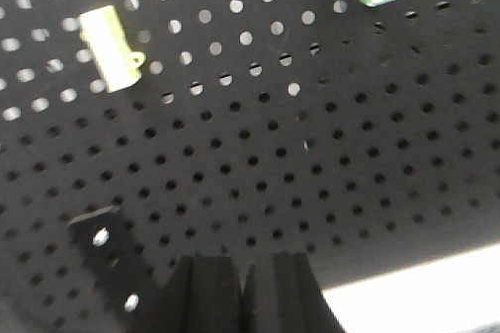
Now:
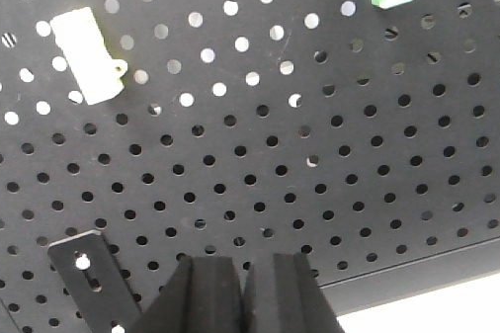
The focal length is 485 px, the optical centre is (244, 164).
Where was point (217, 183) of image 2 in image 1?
[224, 164]
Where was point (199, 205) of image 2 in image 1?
[207, 184]
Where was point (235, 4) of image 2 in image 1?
[240, 3]
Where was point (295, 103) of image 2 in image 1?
[294, 91]
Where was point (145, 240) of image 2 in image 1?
[158, 217]
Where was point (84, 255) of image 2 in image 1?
[102, 231]
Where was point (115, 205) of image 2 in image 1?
[131, 184]
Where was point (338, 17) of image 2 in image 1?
[331, 14]
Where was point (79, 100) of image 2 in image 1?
[101, 88]
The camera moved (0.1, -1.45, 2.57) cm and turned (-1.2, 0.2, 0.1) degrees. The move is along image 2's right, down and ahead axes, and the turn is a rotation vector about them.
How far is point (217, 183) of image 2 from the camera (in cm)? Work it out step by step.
Same point in image 1: (224, 164)
Lens distortion: small
With the camera's turn undone = (224, 164) rotated by (1.2, -0.2, -0.1) degrees = (222, 154)
Disparity in y = 154 - 183 = -29 px
Pixels from centre = 154 - 164 = -10 px
Depth = (focal length · move down - pixels from centre · move ahead) / disparity = (485 · (-1.45) - (-10) · 2.57) / (-29) = (-703.25 - (-25.7)) / (-29) = -677.55 / (-29) = 23.4 cm
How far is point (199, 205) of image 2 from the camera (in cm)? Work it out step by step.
Same point in image 1: (207, 184)
Lens distortion: small
With the camera's turn undone = (207, 184) rotated by (1.2, -0.2, -0.1) degrees = (205, 174)
Disparity in y = 174 - 205 = -31 px
Pixels from centre = 174 - 164 = 10 px
Depth = (focal length · move down - pixels from centre · move ahead) / disparity = (485 · (-1.45) - 10 · 2.57) / (-31) = (-703.25 - 25.7) / (-31) = -728.95 / (-31) = 23.5 cm
